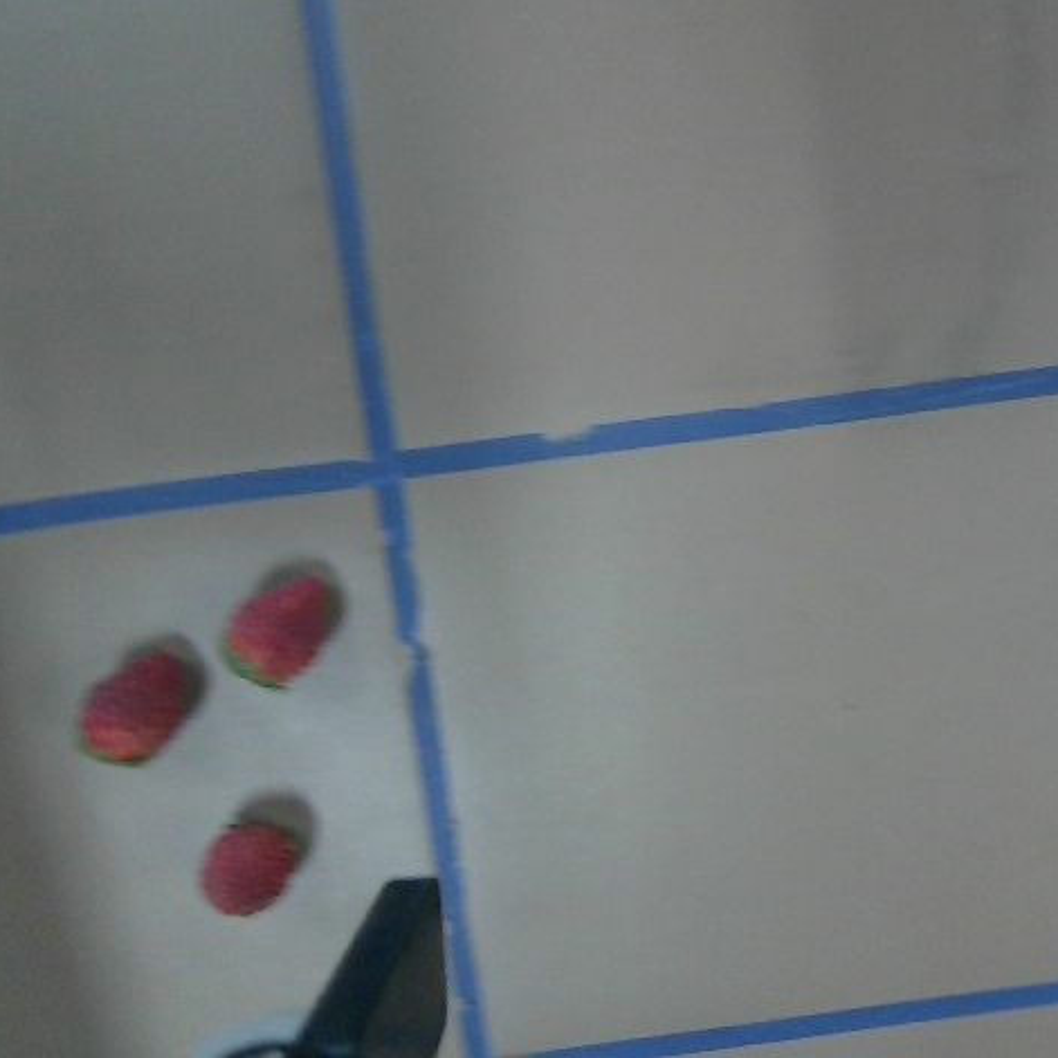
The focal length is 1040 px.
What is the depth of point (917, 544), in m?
0.364
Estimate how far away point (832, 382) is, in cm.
35.1
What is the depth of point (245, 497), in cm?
35.1
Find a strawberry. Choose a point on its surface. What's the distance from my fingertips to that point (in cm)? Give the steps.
Where the fingertips would meet: pixel (754, 897), depth ≈ 16.0 cm
Strawberry: pixel (279, 630), depth ≈ 33.6 cm
Ahead = object depth − fingertip depth = 33.6 − 16.0 = 17.6 cm
Right of the fingertips ≈ -14.0 cm
Down from the fingertips ≈ -2.3 cm
Straight-line distance = √(ahead² + right² + down²) = √(17.6² + (-14.0)² + (-2.3)²) = 22.6 cm
